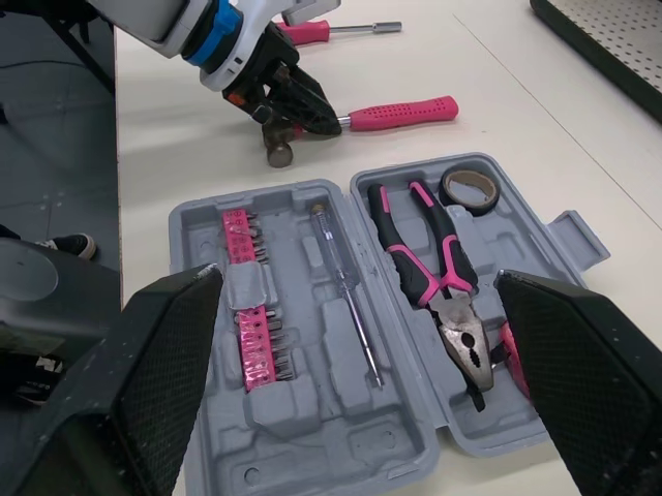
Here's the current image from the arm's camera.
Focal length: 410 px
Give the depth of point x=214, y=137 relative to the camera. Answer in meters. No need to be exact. approx. 0.36m
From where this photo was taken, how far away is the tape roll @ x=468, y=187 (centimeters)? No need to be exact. approx. 31cm
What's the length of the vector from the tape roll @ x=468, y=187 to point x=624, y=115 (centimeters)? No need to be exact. approx. 22cm
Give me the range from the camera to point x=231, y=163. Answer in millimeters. approx. 337mm
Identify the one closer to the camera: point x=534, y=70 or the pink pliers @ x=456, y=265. the pink pliers @ x=456, y=265
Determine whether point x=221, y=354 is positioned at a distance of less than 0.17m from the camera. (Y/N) N
